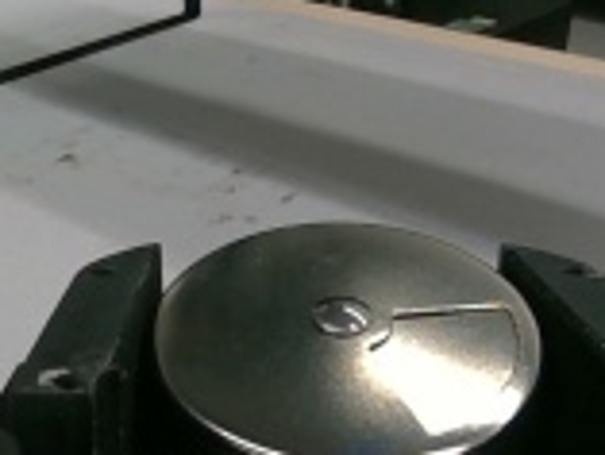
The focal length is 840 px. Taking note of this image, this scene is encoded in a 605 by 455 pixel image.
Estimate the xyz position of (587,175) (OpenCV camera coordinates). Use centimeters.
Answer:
(11.7, -2.1, 35.5)

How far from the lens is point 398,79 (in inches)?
17.84

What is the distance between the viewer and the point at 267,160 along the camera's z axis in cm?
36.5

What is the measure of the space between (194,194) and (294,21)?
9.78 inches

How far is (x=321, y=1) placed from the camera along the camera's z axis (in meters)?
2.306

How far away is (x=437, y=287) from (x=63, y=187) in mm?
280

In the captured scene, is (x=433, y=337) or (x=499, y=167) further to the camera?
(x=499, y=167)

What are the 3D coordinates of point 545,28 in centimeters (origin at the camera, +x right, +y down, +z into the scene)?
(50.0, -41.1, 178.8)

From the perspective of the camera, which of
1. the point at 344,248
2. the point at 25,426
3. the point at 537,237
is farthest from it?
the point at 537,237

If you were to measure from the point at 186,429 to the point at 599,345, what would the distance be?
0.124ft

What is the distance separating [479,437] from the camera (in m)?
0.069

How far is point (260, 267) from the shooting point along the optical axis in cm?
8.8

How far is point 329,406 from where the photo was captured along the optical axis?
7.1 centimetres

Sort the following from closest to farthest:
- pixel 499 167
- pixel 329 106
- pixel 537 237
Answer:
pixel 537 237
pixel 499 167
pixel 329 106

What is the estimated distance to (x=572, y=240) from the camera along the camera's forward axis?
1.003ft

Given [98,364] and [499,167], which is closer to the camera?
[98,364]

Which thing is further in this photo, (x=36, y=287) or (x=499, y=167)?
(x=499, y=167)

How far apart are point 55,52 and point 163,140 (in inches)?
6.16

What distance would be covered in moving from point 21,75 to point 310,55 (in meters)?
0.162

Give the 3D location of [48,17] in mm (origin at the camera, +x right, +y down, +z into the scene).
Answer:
(-172, -142, 562)

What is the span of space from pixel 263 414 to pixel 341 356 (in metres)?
0.010

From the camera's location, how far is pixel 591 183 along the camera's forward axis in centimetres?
34.8

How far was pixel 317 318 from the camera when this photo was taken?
8.1 cm
